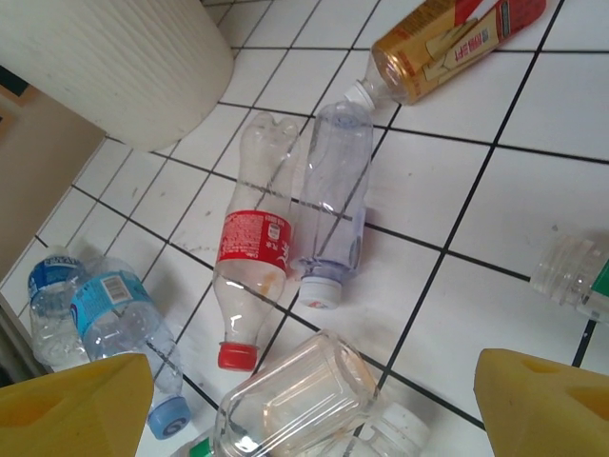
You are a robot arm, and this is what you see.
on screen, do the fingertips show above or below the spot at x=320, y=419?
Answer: Above
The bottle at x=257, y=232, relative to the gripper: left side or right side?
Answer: Left
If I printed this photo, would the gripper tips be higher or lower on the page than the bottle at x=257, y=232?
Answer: Lower
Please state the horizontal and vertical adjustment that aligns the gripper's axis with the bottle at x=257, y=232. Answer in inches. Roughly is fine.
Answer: 2 inches to the left and 3 inches down
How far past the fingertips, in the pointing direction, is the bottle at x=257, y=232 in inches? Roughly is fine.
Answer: 8 inches
